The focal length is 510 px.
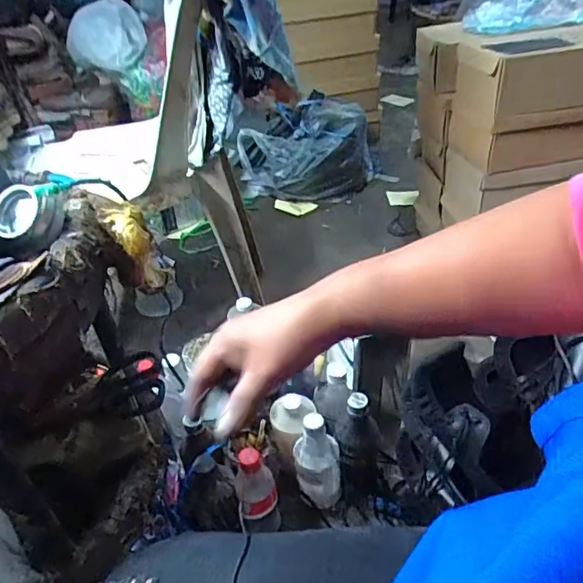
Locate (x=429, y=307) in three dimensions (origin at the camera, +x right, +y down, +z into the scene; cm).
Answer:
(9.3, 1.1, 35.2)

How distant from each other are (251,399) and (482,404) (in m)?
0.413

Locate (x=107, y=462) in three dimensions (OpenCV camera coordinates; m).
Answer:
(-0.205, 0.191, 0.562)

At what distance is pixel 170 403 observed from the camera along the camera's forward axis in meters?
0.823

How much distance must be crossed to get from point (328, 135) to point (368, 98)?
1.068ft

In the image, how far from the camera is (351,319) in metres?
0.363

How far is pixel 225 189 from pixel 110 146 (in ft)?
0.882

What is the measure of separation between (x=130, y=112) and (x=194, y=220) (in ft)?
1.581

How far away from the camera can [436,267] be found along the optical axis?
342mm

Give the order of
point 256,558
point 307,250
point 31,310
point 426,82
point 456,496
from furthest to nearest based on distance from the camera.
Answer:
point 307,250, point 426,82, point 456,496, point 31,310, point 256,558

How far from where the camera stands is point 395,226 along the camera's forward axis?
1.478 m

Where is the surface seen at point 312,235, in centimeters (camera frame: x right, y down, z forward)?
(6.0, -15.8, 147.0)

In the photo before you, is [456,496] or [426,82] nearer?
[456,496]

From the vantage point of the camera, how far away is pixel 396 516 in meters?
0.779

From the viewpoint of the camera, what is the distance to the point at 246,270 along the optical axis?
1.076 meters

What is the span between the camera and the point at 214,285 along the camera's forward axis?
1.323 metres

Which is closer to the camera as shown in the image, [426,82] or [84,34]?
[426,82]

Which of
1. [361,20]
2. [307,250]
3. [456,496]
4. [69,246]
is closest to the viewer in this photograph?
[69,246]

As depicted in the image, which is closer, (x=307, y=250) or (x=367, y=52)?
(x=307, y=250)

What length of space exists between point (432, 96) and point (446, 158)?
0.149 meters

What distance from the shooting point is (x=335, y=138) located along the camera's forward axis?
155.8 centimetres

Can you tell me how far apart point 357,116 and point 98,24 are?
810mm

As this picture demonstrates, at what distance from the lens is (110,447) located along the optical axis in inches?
22.50
